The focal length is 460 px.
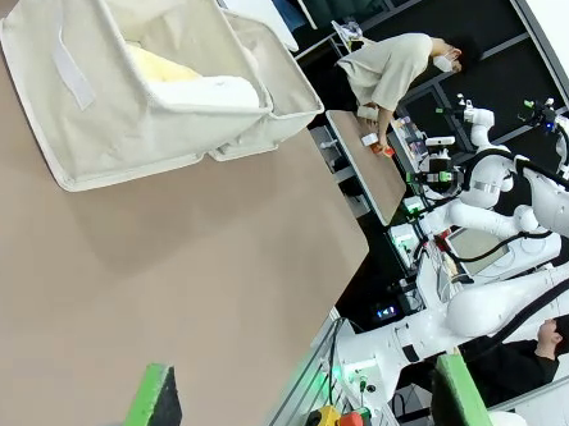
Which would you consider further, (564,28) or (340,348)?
(564,28)

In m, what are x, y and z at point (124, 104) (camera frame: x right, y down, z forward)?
(-0.134, -0.093, 0.369)

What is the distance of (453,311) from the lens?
0.960 metres

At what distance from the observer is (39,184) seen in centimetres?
38.3

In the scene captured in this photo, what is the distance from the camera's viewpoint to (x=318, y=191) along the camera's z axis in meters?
1.033

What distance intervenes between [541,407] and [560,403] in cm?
16.2

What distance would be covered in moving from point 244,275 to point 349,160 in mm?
1531

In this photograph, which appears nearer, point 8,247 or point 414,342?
point 8,247

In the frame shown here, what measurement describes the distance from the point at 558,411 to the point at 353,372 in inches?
112.60

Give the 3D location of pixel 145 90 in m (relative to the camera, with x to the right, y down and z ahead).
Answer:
(-0.112, -0.100, 0.356)

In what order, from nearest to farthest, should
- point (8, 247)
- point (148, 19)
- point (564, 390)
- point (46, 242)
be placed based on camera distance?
point (8, 247)
point (46, 242)
point (148, 19)
point (564, 390)

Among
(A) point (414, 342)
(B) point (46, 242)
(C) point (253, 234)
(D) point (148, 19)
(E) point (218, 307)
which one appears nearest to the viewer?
(B) point (46, 242)

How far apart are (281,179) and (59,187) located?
0.515 metres

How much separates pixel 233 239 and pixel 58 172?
28.2cm

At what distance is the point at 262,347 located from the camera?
571 mm

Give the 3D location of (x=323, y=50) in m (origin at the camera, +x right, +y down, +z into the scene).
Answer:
(0.362, -1.550, 4.229)

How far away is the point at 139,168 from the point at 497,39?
15.470ft

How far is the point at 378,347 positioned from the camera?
1.041 metres

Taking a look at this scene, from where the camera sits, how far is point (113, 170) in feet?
1.477

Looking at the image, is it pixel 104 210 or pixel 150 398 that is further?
pixel 104 210

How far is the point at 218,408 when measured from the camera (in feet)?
1.480

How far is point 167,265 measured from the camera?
49.1cm

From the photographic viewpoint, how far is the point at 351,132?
7.517 ft
